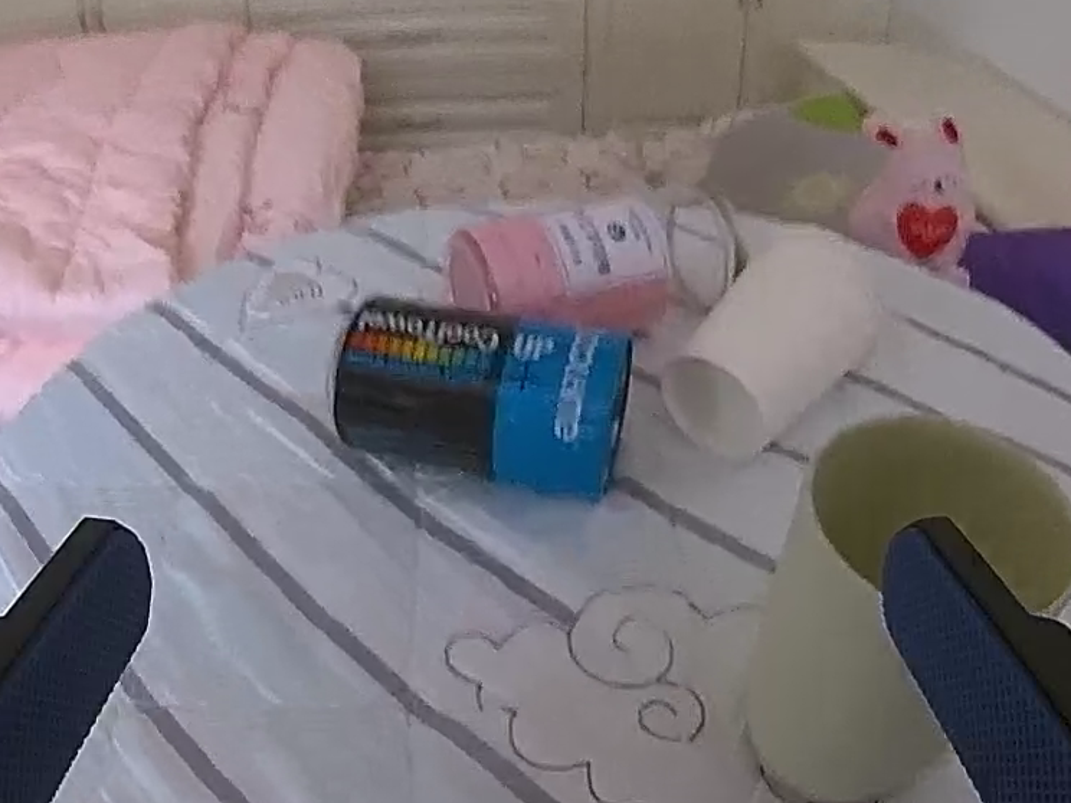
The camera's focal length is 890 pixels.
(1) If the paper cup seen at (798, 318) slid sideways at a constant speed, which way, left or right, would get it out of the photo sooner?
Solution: right
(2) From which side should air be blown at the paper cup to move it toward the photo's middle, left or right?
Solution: right
